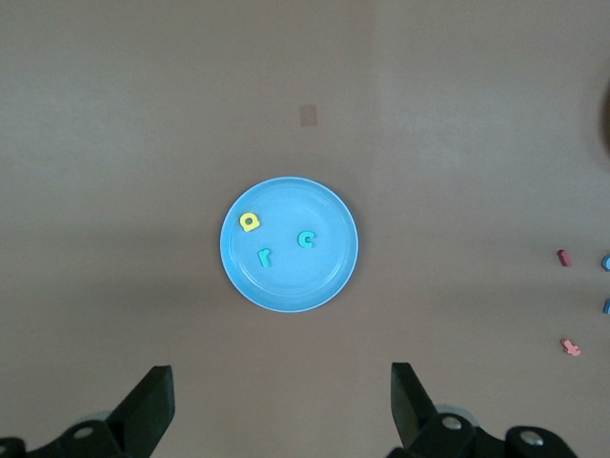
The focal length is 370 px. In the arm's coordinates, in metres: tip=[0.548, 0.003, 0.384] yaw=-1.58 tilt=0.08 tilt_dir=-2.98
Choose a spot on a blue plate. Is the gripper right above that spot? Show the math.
Blue plate: pixel (289, 234)
Where the gripper would land: (297, 232)
Offset right in the picture ≈ -0.012 m
Offset up in the picture ≈ -0.001 m
Picture right, in the arm's axes = (cos(yaw), sin(yaw)) = (cos(-1.58), sin(-1.58)) = (-0.009, -1.000)
Picture up, in the arm's axes = (-sin(yaw), cos(yaw)) = (1.000, -0.009)
Move = offset right × picture right + offset up × picture up = -0.012 × (-0.009, -1.000) + (-0.001) × (1.000, -0.009) = (-0.001, 0.012) m
Goal = tip + move = (0.548, 0.003) + (-0.001, 0.012) = (0.547, 0.015) m
Distance to move = √((-0.001)² + 0.012²) = 0.012 m
Lined up (within 0.02 m)? 0.012 < 0.02, so yes
